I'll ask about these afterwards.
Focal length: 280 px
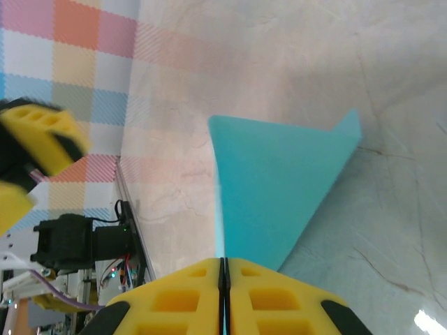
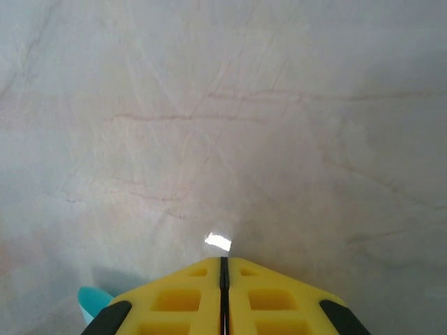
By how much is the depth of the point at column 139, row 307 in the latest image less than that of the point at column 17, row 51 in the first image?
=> 51.5 centimetres
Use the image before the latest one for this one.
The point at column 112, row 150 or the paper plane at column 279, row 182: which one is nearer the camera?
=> The paper plane at column 279, row 182
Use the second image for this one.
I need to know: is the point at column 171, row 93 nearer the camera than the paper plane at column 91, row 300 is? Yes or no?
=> Yes
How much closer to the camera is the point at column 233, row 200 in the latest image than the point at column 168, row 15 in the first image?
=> 30.7 centimetres
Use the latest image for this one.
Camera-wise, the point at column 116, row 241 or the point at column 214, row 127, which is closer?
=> The point at column 214, row 127
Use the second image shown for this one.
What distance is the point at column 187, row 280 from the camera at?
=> 7.3 centimetres
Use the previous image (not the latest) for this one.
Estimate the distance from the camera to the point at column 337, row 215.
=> 13.3 centimetres
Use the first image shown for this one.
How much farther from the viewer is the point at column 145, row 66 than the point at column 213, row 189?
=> 26.1 centimetres
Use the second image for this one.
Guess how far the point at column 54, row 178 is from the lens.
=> 14.7 centimetres
